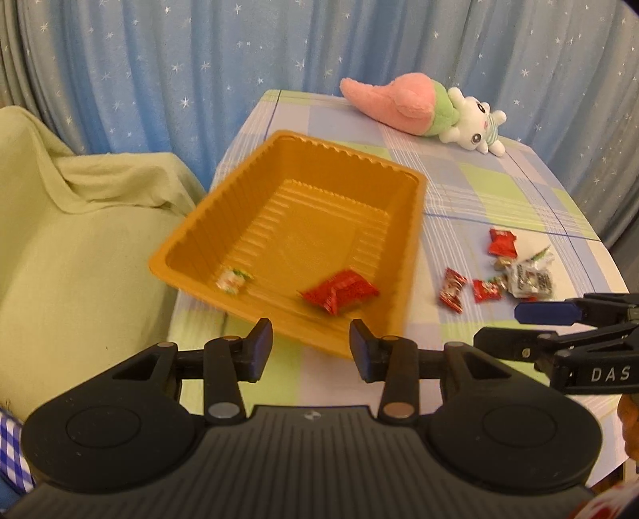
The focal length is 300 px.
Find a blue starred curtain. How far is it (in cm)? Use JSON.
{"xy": [200, 60], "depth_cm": 65.1}
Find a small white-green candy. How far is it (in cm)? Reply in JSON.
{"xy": [232, 280], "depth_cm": 28.9}
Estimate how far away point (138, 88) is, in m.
0.724
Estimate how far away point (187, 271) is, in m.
0.265
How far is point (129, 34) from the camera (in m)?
0.578
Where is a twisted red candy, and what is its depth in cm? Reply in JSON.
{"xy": [453, 290], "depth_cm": 30.7}
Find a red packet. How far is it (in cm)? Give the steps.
Position in the image: (340, 294)
Edges: (313, 305), (365, 279)
Span in the image = sqrt((365 - 313)**2 + (305 - 279)**2) = 58 px
True span ~ 5.5 cm
Depth = focal length * true span / span in the image = 300 * 5.5 / 58 = 28.4 cm
